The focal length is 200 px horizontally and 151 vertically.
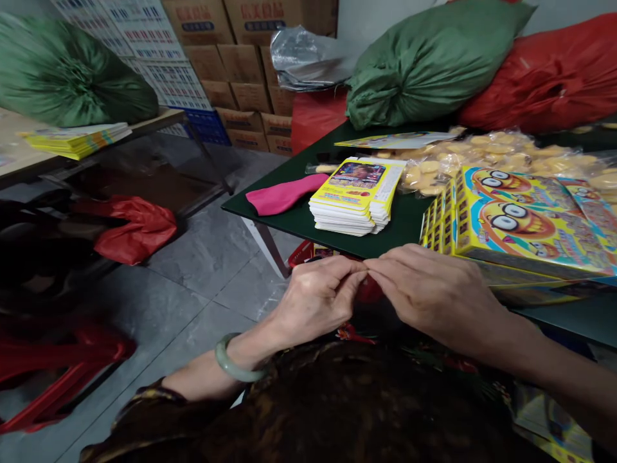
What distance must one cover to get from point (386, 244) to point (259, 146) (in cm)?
209.9

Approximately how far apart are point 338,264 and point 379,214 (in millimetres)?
204

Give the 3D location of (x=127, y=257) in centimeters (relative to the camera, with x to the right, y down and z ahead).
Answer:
(-105.8, 20.3, 118.7)

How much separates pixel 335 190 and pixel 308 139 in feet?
3.959

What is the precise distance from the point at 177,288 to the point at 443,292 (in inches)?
54.02

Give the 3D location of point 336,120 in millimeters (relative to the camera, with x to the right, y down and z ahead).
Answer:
(154, -818, 1112)

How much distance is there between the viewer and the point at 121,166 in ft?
3.521

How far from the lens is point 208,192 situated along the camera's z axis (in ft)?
5.177

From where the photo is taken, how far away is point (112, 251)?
1.199 metres

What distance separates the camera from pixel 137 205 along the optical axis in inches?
45.13

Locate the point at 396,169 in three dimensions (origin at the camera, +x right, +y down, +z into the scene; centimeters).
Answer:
(17.8, -16.6, 41.0)

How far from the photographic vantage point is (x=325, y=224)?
380 mm

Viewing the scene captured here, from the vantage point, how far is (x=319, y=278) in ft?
0.518

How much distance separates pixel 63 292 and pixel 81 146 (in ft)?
3.424

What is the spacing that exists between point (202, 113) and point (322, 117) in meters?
1.341

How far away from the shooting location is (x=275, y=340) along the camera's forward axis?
167 mm

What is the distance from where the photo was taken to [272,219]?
450mm

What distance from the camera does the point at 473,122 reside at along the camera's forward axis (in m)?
0.700
